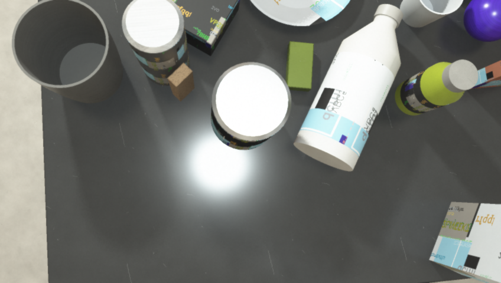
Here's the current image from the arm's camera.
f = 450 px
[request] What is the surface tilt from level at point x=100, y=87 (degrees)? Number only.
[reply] 87
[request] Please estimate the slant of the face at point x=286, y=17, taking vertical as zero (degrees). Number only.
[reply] 62
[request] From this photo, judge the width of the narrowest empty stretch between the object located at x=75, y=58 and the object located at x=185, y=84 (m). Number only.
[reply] 0.053
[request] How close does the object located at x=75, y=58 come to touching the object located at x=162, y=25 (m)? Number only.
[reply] 0.016
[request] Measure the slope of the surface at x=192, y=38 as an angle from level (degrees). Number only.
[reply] 90
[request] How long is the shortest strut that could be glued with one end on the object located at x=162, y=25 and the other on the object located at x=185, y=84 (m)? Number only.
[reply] 0.004
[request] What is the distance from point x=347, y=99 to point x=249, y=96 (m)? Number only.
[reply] 0.114
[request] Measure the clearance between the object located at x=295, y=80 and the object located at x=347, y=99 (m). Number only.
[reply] 0.011
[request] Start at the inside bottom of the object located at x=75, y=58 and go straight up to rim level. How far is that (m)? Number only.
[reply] 0.105
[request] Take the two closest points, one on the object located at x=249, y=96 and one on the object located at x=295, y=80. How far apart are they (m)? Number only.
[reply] 0.024
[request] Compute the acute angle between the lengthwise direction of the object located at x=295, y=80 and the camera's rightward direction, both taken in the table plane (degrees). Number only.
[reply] 86
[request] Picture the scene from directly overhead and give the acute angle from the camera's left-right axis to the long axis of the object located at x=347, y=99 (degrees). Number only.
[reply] 64
